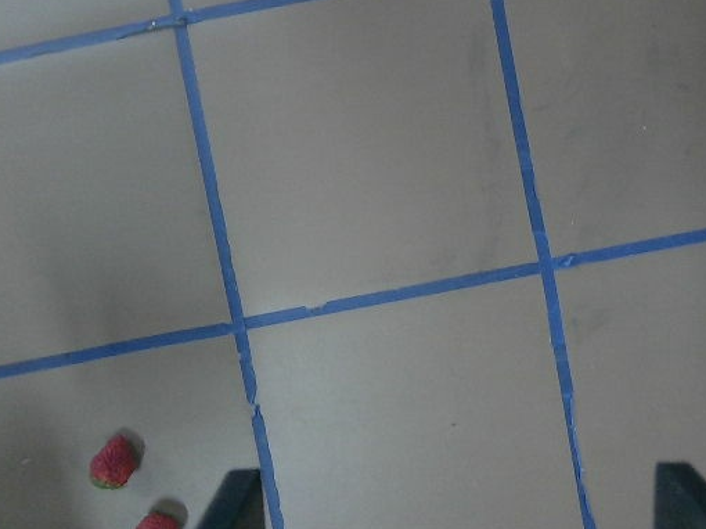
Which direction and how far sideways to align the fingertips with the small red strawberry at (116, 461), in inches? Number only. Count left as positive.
+9.1

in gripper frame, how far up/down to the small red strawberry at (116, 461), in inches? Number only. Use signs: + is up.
-5.3

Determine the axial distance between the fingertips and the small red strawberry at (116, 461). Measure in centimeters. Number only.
30.6

